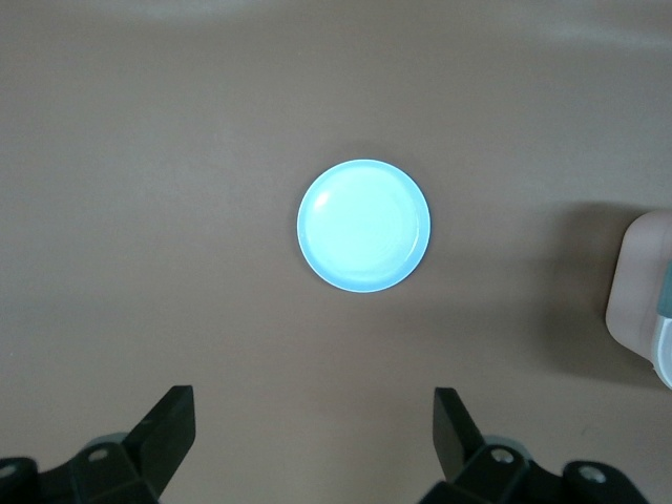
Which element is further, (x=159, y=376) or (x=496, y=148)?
(x=159, y=376)

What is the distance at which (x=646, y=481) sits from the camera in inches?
23.94

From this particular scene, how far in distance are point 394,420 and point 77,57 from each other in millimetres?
702

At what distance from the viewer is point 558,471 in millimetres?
606

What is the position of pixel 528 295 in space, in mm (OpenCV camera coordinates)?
(275, 57, 588)

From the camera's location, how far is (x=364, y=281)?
1.914 feet

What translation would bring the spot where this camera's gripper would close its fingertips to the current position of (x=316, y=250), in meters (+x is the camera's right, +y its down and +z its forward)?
(-0.022, -0.071, 0.418)

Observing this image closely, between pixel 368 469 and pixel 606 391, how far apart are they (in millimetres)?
374

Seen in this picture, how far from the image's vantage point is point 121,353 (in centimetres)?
61.4

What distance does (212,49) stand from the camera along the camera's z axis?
0.570 metres

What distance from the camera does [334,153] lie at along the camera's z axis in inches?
22.78

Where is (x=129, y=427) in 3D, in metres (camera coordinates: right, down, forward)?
(-0.324, 0.265, 0.624)

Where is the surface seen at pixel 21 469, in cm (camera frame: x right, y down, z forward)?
(-7.6, 5.1, 9.7)

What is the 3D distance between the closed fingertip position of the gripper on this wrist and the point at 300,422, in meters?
0.492

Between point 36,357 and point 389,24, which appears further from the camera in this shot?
point 36,357

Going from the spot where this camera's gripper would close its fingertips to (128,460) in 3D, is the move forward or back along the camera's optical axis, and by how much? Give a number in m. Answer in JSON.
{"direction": "back", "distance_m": 0.061}

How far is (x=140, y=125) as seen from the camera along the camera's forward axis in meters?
0.582

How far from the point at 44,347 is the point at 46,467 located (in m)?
0.194

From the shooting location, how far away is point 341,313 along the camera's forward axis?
59.8cm

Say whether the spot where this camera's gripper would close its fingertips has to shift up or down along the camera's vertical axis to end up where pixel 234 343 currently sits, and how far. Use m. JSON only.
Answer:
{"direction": "down", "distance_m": 0.068}

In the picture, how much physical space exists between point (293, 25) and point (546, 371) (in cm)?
61.6

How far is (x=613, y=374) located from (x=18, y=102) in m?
0.955

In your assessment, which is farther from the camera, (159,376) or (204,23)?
(159,376)

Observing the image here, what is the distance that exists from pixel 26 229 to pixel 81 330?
0.170m

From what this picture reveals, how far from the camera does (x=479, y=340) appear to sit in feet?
1.955
